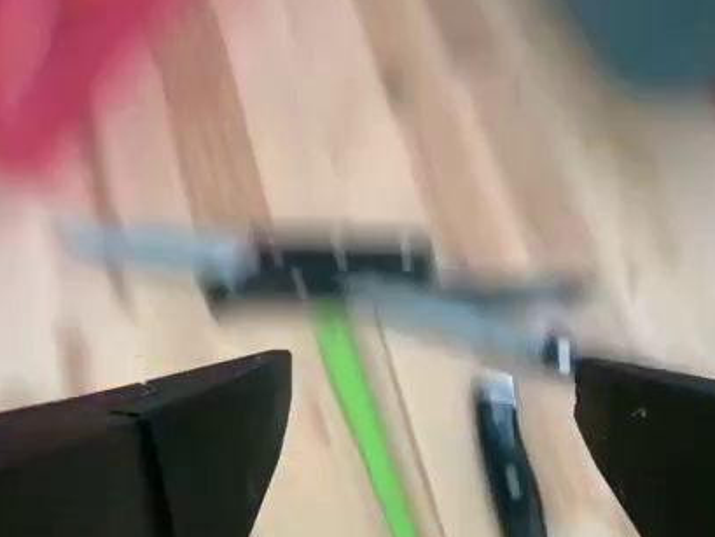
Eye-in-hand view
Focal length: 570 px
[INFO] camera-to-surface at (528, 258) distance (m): 0.312
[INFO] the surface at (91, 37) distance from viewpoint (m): 0.352
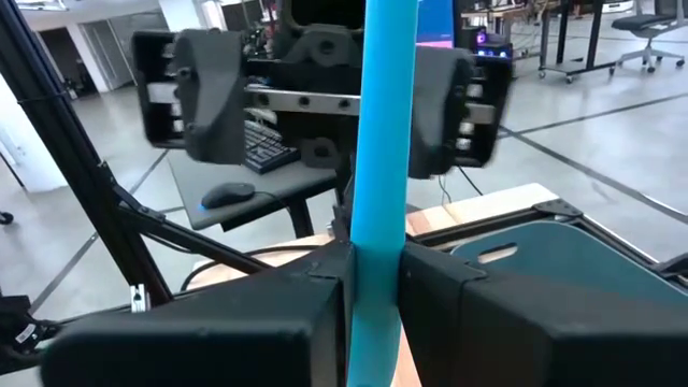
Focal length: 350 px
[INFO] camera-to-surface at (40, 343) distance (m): 0.580
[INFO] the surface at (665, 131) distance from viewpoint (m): 2.765
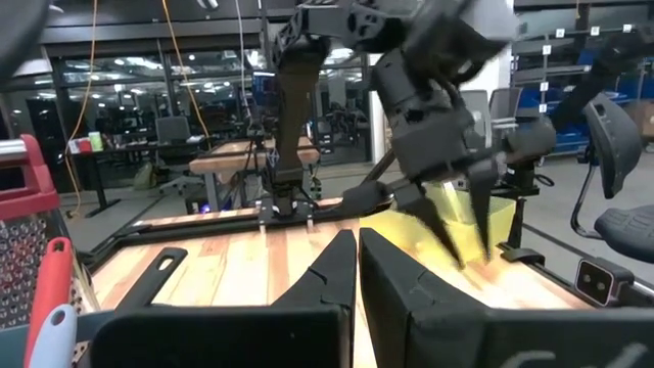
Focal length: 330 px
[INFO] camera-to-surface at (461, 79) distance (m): 0.275
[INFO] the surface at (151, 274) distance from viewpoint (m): 0.282
